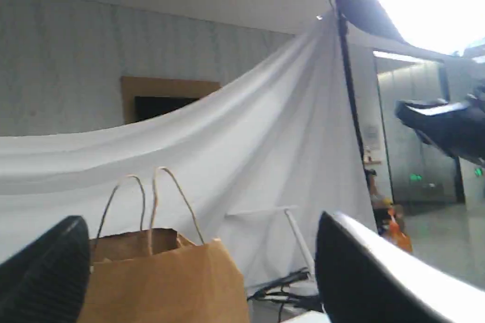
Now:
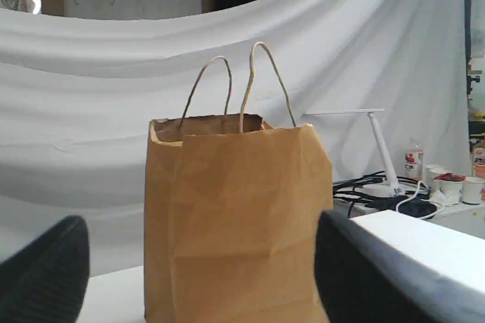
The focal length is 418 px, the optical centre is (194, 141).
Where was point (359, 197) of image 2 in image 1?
[287, 297]
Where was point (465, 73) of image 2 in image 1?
[362, 168]
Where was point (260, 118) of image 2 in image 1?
[175, 232]
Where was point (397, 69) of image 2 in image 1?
[304, 168]
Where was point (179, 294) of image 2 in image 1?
out of view
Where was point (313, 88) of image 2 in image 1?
[231, 190]
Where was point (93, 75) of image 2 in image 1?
[6, 192]
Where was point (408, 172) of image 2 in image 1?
hidden
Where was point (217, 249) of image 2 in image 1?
out of view
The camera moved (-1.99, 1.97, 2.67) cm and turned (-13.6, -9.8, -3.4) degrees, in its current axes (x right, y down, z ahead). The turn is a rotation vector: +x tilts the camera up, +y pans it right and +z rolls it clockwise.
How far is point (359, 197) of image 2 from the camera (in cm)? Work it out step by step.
Same point in image 1: (287, 297)
Lens distortion: small
Without the rotation = (287, 297) rotated by (13.6, 9.8, 3.4) degrees = (351, 203)
Disparity in x = 351 - 359 = -8 px, too small to triangulate
Estimated depth: about 161.6 cm
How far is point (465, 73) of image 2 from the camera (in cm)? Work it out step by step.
Same point in image 1: (362, 168)
Lens distortion: small
Without the rotation = (362, 168) rotated by (13.6, 9.8, 3.4) degrees = (456, 79)
Disparity in x = 456 - 465 = -9 px, too small to triangulate
Estimated depth: about 189.8 cm
